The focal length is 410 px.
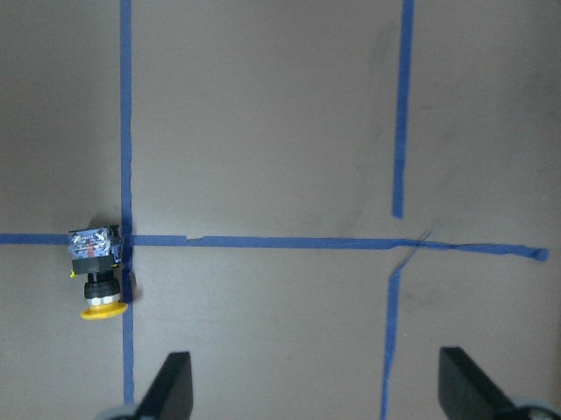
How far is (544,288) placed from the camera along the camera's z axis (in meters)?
0.36

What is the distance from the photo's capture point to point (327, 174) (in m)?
0.36

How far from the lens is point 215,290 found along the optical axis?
14.69 inches

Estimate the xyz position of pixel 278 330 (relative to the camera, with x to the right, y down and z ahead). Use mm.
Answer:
(-3, 109, 374)

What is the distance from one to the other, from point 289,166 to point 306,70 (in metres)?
0.09

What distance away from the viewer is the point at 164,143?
363 millimetres

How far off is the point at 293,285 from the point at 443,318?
0.457ft

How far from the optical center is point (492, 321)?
0.37 meters

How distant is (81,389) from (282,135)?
12.08 inches

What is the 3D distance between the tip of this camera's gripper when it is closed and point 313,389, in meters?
0.24

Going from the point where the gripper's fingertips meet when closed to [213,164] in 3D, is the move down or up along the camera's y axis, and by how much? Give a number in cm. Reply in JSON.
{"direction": "up", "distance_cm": 10.0}

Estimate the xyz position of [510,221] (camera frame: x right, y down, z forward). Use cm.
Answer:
(20.2, 0.9, 35.9)

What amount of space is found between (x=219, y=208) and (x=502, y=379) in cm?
30.2

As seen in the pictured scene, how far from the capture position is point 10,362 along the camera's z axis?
0.39 m

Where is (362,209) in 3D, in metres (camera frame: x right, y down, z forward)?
(0.072, -0.002, 0.362)

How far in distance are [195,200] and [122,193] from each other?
6.7 cm

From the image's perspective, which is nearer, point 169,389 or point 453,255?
point 169,389

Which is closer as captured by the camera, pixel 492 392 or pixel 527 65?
pixel 492 392

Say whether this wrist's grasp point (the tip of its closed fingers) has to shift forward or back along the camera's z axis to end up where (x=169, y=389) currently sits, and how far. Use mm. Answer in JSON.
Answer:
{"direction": "back", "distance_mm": 42}

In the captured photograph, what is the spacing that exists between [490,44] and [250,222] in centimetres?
25.8

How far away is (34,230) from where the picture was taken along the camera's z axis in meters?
0.38

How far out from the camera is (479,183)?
0.36 m

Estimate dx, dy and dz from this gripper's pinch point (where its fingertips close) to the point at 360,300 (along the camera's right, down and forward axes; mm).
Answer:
(60, 23, 209)

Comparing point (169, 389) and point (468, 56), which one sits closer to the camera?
point (169, 389)

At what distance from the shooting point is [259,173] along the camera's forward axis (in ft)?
1.19
